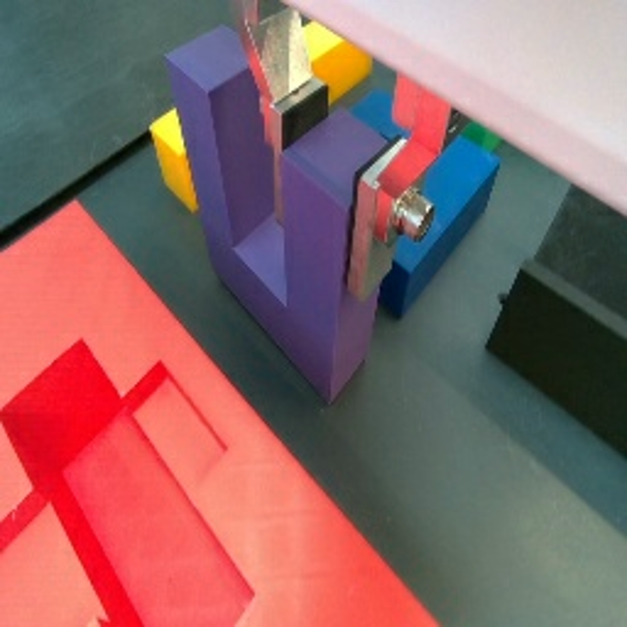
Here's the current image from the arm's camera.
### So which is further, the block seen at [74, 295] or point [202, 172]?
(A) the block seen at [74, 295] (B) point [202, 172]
(B) point [202, 172]

